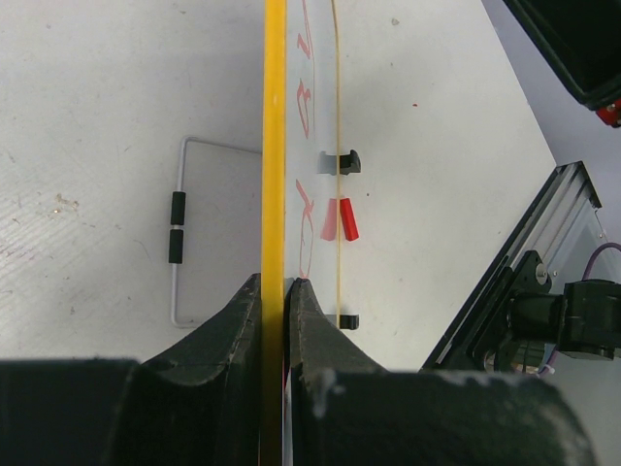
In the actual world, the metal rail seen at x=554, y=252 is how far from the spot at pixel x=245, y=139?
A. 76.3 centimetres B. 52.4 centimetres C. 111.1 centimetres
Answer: B
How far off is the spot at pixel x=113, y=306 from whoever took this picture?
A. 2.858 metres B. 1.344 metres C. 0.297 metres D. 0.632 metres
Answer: C
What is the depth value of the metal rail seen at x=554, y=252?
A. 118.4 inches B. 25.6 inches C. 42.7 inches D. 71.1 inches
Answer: B
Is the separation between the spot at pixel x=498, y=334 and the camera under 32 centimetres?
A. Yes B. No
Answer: B
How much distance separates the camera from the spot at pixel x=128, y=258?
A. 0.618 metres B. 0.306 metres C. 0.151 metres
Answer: B
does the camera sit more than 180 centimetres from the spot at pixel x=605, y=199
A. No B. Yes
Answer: A
